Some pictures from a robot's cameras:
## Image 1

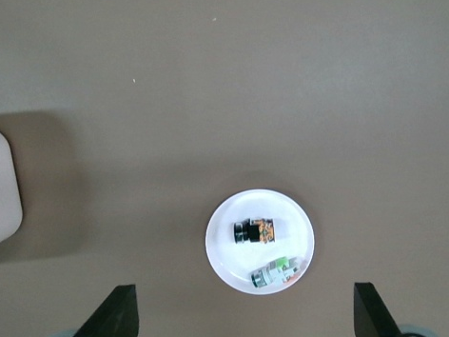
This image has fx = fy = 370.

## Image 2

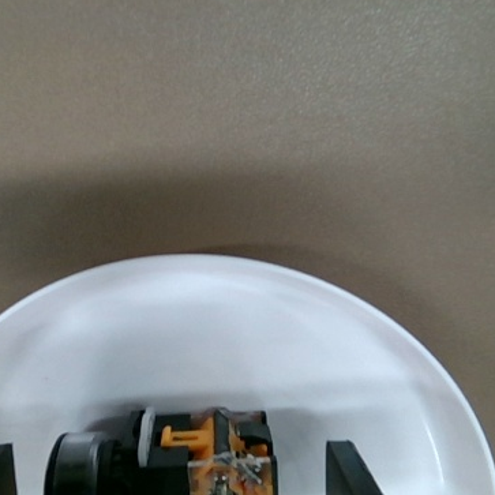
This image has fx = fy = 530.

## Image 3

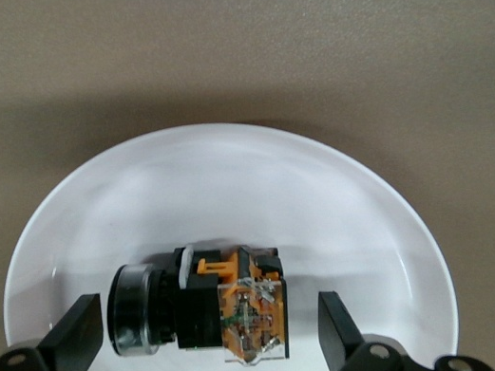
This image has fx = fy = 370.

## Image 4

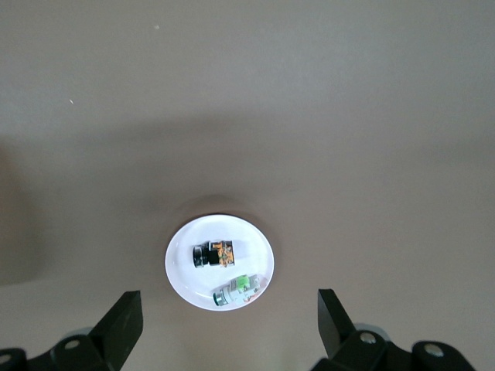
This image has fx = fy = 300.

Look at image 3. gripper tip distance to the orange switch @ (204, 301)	1.2 inches
